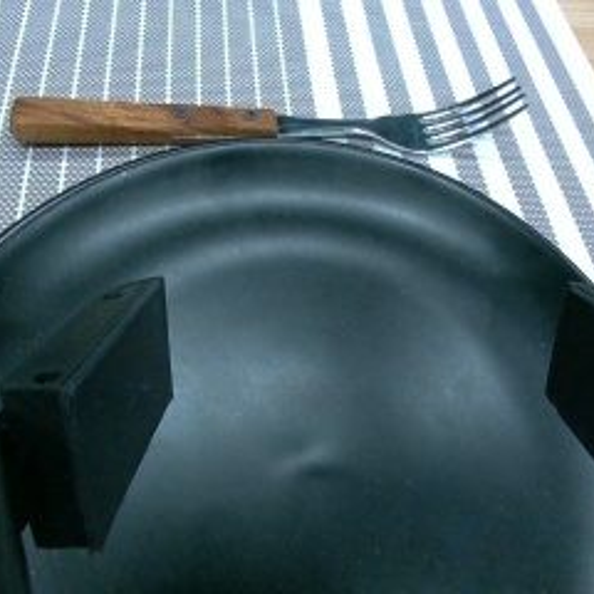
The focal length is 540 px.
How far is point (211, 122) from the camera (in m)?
0.21
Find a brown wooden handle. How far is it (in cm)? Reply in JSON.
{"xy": [50, 120], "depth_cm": 19.6}
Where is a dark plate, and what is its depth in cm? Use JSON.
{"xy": [367, 464], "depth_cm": 15.7}
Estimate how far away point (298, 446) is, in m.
0.16
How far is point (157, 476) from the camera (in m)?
0.15
